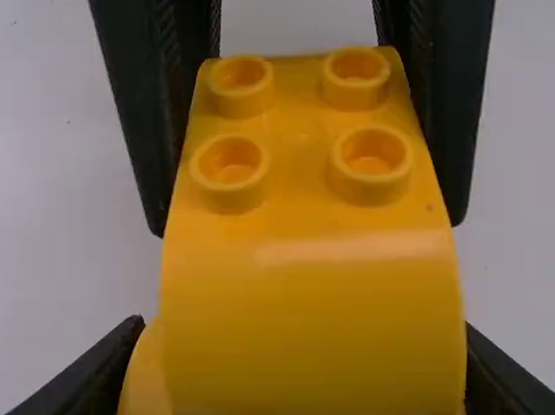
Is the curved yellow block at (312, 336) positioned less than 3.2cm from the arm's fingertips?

No.

